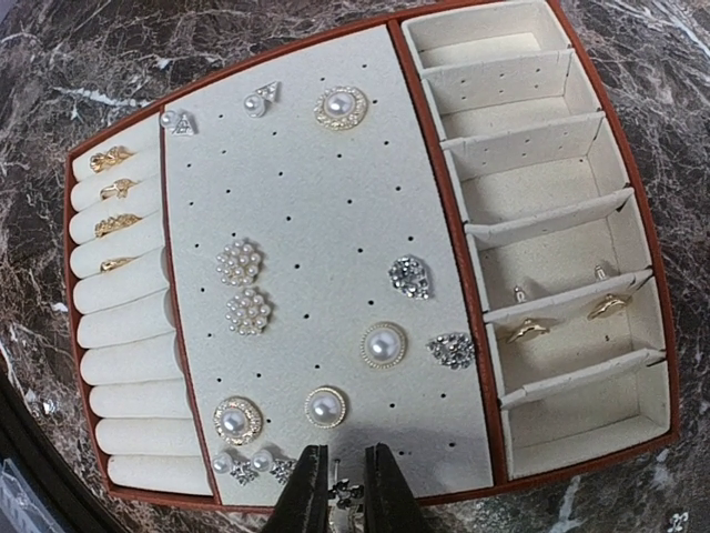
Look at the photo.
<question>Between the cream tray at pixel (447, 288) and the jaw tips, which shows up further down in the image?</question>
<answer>the jaw tips</answer>
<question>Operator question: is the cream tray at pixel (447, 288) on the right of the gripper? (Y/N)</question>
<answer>Y</answer>
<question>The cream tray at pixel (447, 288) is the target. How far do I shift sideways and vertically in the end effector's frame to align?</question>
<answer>right: 2.7 centimeters and up: 4.0 centimeters</answer>
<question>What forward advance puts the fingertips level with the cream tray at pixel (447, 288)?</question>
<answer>2.4 centimeters</answer>
